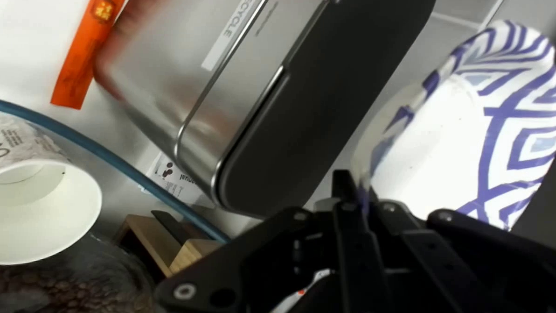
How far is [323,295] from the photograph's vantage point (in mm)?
87

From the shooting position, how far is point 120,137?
395 mm

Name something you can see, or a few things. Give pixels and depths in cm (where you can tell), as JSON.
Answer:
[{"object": "orange strip", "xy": [85, 54], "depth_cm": 32.6}, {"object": "blue cord", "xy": [101, 152]}, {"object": "bean jar", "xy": [73, 293], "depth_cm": 30.0}, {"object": "paper cup", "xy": [26, 208], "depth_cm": 30.1}, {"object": "plate", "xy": [521, 106], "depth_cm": 17.9}, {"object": "printed paper", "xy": [171, 176], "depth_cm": 45.5}]

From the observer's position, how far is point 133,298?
34.0 centimetres

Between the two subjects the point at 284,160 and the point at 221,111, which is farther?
the point at 284,160

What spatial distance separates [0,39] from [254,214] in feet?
0.813

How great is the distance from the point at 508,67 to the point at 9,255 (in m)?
0.347

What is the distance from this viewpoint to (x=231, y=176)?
0.221 meters

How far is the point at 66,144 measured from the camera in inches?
13.97

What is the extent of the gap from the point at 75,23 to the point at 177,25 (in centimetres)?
10.9

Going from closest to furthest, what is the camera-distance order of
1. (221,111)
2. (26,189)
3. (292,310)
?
(292,310), (221,111), (26,189)

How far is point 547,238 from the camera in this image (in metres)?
0.369

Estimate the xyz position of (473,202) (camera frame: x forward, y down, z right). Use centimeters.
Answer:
(21.2, 2.9, 12.2)

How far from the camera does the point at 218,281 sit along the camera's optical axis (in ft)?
0.294

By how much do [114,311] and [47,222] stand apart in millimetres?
100

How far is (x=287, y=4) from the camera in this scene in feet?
0.712

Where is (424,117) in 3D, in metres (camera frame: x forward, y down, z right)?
(0.184, -0.021, 0.079)

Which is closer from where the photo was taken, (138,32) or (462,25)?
(138,32)
